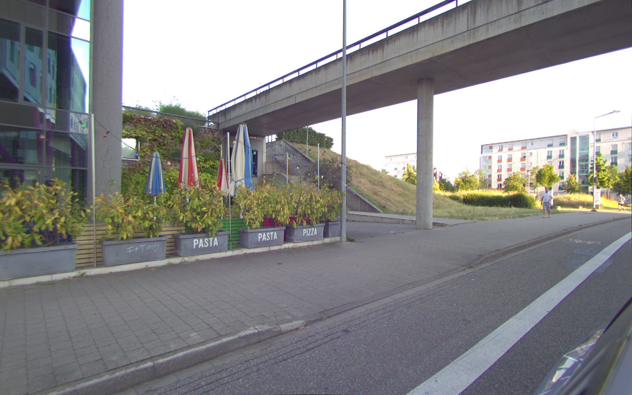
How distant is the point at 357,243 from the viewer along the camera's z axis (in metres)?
8.73

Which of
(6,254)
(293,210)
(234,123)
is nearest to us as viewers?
(6,254)

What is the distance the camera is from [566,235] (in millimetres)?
11409

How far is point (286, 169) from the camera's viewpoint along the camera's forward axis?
87.3ft

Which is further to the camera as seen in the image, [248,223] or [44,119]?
[44,119]

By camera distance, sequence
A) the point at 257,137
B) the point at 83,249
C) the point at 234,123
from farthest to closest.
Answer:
the point at 257,137, the point at 234,123, the point at 83,249

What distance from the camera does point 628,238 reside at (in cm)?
1089

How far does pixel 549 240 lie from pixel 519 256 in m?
3.53

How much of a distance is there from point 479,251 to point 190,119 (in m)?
21.2

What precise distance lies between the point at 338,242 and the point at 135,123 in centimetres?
1504

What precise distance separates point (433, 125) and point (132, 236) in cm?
1064

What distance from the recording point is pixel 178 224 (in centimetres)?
662

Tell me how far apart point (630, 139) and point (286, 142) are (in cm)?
9272

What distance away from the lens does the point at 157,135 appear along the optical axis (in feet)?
61.8

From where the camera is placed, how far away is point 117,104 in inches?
295

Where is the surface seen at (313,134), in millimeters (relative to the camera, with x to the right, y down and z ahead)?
(164, -5217, 29862)

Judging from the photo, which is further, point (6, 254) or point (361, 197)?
point (361, 197)

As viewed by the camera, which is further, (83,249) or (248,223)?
(248,223)

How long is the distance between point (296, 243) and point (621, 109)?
1375 inches

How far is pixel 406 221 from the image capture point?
14920mm

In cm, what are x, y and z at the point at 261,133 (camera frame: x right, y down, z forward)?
(-355, -415, 2321)

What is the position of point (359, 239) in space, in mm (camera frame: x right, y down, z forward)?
(1359, 1255, 9244)

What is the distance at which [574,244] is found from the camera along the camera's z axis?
9.48 meters
